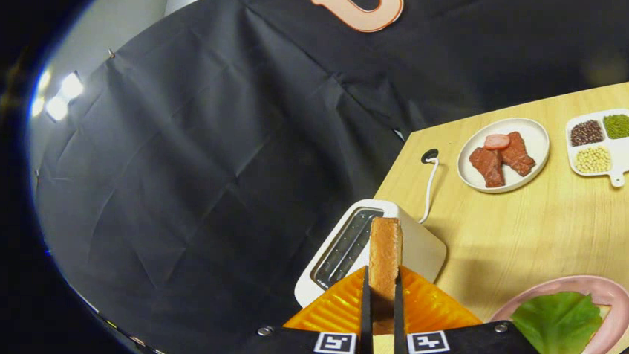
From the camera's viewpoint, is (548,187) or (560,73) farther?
(560,73)

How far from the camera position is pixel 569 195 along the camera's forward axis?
0.20 m

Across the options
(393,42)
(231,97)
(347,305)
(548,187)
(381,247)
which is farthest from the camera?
(231,97)

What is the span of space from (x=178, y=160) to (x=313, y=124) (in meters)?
0.61

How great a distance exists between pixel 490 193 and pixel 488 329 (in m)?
0.39

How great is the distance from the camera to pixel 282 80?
3.436 ft

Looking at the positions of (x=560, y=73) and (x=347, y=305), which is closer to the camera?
(x=347, y=305)

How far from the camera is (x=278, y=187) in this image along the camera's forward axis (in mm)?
977

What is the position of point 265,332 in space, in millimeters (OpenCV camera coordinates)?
(-23, 63, 71)

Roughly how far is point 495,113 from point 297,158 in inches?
30.20

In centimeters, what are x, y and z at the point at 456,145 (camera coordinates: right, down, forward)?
(34.7, -9.1, 52.6)

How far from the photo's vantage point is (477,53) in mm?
472

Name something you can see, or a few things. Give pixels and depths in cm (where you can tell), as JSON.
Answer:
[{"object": "counter", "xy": [569, 226], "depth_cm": 18.1}, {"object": "leafy greens", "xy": [558, 324]}, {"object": "white toaster", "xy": [414, 248], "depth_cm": 29.6}, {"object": "pink plate", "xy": [610, 297]}]

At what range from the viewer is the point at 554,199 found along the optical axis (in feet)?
0.75

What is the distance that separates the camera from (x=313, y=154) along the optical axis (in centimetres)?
105.1

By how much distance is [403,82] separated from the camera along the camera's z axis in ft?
2.64

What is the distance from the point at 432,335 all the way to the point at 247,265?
921mm

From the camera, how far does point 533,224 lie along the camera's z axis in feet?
0.79
